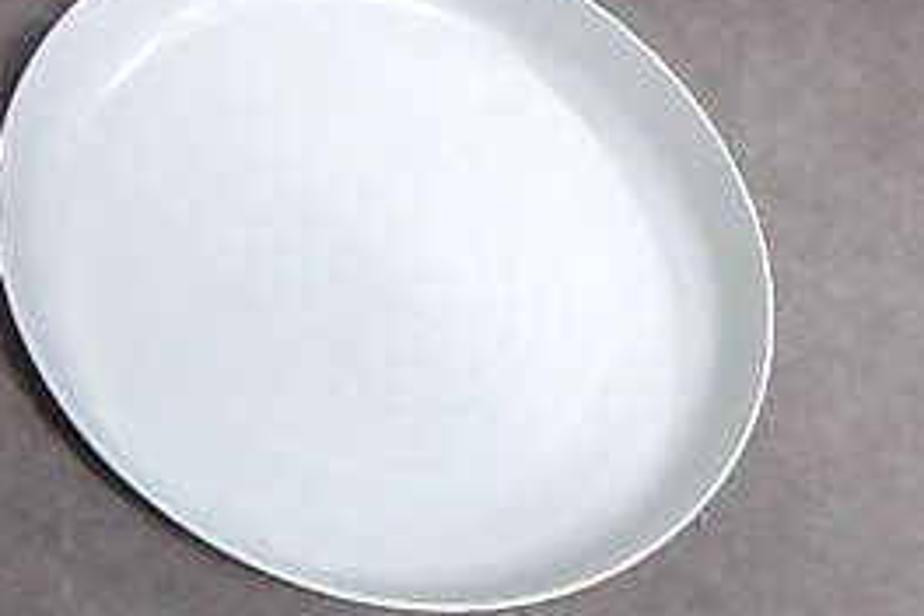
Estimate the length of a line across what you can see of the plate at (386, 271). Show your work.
Actual size ~ 18.8 cm
Opposite edges: (21, 80), (744, 442)
Size in the image = sqrt((744 - 21)**2 + (442 - 80)**2) = 809 px
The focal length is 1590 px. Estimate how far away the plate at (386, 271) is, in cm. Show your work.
Depth = focal length * actual size / size in the image = 1590 * 18.8 / 809 = 36.9 cm
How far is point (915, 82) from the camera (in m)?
0.480
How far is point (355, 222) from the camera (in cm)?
38.9
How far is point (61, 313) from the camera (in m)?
0.350
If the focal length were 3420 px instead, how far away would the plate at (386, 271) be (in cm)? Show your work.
Depth = focal length * actual size / size in the image = 3420 * 18.8 / 809 = 79.5 cm
